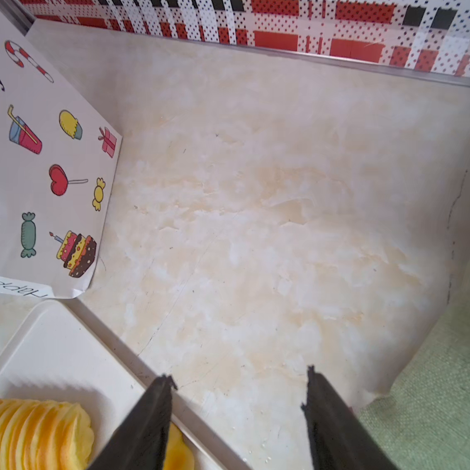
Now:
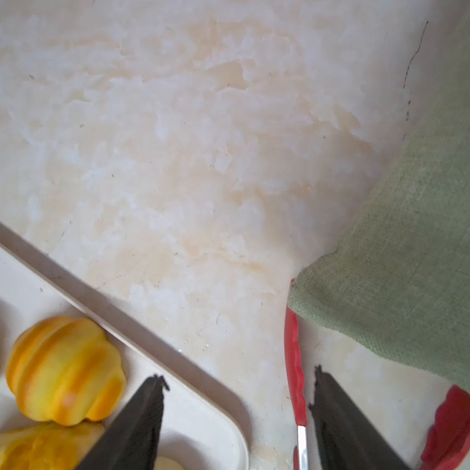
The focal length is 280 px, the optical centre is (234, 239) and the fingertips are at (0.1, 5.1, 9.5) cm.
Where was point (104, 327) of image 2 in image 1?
[180, 428]
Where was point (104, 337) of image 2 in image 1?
[182, 440]
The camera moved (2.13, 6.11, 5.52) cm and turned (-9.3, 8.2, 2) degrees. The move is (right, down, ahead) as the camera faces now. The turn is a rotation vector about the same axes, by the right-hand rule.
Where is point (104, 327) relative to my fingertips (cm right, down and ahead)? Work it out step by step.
In image 1: (180, 428)
Lens distortion: small, but non-square pixels can throw off triangulation
Depth ≈ 22.7 cm
Right of the camera ≈ -10.6 cm
Down from the camera ≈ 6.7 cm
Offset = (right, down, depth) − fingertips = (-10.6, 6.7, 22.7) − (0.1, 5.1, 9.5) = (-10.7, 1.6, 13.2) cm
Between the fingers? no
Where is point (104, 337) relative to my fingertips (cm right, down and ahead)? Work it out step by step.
In image 1: (182, 440)
Lens distortion: small
Corrected for the turn = (182, 440) rotated by (9.3, -8.2, -2) degrees = (152, 385)
Parallax in x = 152 − 104 = 48 px
Pixels from centre = 152 − 234 = -82 px
Depth = (focal length × move right − pixels from centre × move ahead) / parallax = (280 × 2.13 − (-82) × 5.52) / 48 = (596.4 − (-452.64)) / 48 = 1049.04 / 48 = 21.9 cm
Right of the camera ≈ -10.2 cm
Down from the camera ≈ 7.2 cm
Offset = (right, down, depth) − fingertips = (-10.2, 7.2, 21.9) − (0.1, 5.1, 9.5) = (-10.3, 2.1, 12.4) cm
Between the fingers? no
